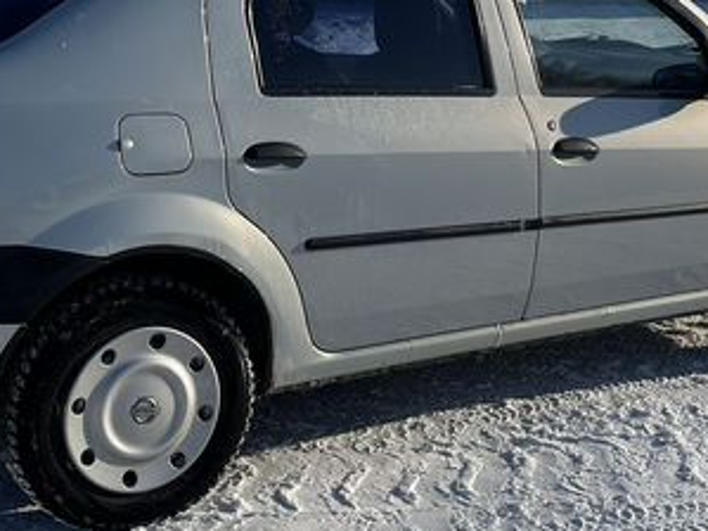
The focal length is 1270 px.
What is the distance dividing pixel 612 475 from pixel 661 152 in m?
1.10

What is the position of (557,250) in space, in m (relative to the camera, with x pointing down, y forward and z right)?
(-0.05, 4.09, 0.66)

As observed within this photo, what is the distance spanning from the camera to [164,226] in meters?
3.32

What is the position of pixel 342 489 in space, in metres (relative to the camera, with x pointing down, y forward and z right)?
(0.65, 3.82, -0.03)

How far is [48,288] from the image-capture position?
10.7ft

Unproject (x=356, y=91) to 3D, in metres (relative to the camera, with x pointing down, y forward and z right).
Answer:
(-0.51, 3.69, 0.01)

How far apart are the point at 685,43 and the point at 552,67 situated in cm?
65

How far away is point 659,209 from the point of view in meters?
4.28

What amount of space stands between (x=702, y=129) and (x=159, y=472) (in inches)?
85.9

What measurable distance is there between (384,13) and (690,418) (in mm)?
1740

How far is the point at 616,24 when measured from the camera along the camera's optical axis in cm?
439

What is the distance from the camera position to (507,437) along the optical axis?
165 inches

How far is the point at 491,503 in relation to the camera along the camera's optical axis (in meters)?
3.71

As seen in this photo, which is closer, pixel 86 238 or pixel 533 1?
pixel 86 238

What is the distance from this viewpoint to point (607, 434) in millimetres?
4211

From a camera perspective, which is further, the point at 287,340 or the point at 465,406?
the point at 465,406

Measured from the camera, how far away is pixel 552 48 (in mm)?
4128

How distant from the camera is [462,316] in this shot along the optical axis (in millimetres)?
4009

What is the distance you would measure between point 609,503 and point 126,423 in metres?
1.39

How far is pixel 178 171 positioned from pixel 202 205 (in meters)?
0.11
